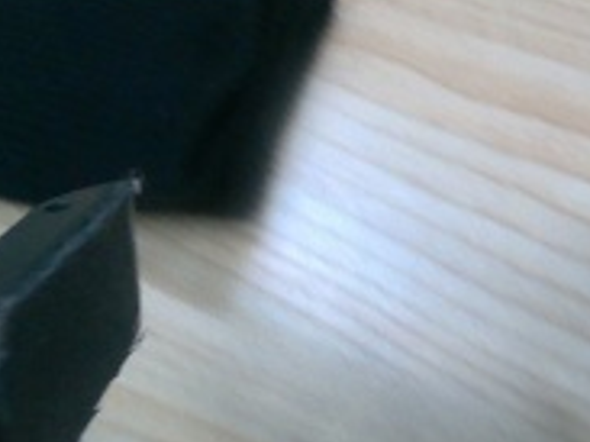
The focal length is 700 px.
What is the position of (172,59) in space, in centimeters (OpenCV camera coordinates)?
(-3.0, -4.0, 17.5)

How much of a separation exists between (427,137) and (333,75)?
1.21 inches

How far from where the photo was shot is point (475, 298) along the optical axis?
5.40 inches

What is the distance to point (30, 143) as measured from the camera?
0.168 metres

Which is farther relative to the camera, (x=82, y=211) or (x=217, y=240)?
(x=217, y=240)

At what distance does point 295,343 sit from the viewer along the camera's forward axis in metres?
0.139

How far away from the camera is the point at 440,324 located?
136 millimetres

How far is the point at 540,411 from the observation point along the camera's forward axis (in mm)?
124

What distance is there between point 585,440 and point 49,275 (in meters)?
0.094

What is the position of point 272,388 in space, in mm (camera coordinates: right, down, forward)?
(-4, 31, 134)

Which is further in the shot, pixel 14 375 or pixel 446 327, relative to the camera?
pixel 446 327

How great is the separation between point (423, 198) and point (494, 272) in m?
0.023

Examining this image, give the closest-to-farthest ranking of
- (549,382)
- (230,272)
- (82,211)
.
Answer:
(82,211) < (549,382) < (230,272)

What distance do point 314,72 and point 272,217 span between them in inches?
1.71

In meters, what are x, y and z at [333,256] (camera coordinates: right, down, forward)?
(0.008, 0.007, 0.147)

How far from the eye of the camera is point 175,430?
0.437 ft

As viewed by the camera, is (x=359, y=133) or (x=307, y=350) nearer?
(x=307, y=350)

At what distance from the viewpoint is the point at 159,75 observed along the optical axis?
0.173 meters

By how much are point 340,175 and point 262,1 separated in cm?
5.6

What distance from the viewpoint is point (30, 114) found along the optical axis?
0.563 ft

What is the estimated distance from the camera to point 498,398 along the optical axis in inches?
4.97

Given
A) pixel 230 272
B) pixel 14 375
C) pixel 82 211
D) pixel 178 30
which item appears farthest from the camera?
pixel 178 30

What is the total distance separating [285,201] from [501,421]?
0.212 feet
